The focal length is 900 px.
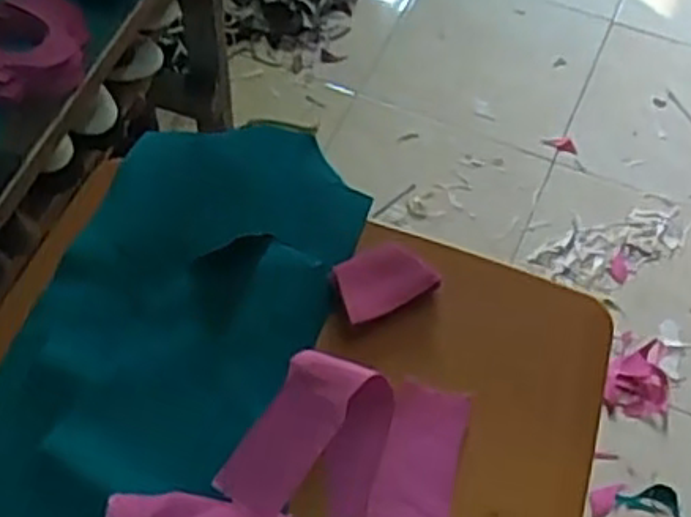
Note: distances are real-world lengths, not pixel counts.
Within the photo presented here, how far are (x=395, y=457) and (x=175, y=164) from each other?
32.4 cm

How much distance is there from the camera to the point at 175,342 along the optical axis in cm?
69.3

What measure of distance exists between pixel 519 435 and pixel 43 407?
1.175 feet

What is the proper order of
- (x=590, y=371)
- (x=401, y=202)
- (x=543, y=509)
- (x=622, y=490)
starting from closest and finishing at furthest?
(x=543, y=509), (x=590, y=371), (x=622, y=490), (x=401, y=202)

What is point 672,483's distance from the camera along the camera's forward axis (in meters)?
1.400

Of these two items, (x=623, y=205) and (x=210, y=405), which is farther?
(x=623, y=205)

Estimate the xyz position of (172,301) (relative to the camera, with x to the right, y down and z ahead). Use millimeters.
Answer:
(-139, 35, 715)

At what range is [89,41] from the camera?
101.2 cm

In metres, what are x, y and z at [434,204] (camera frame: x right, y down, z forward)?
(0.159, -0.097, 1.641)

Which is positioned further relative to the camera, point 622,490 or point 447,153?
point 447,153

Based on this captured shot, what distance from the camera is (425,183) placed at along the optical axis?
1678 mm

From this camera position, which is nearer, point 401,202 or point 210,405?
point 210,405

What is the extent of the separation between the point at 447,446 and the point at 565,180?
1092 millimetres

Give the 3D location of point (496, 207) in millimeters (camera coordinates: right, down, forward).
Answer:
(269, -91, 1646)

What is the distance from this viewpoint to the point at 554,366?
0.710 meters

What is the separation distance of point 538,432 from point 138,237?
36.2 cm

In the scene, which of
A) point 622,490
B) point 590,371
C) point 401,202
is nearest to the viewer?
point 590,371

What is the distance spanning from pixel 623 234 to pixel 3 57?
1.082 metres

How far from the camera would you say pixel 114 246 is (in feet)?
2.475

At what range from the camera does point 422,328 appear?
2.333 ft

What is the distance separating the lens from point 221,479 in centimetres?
63.6

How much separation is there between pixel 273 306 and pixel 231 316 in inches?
1.38

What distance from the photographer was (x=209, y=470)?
0.639m
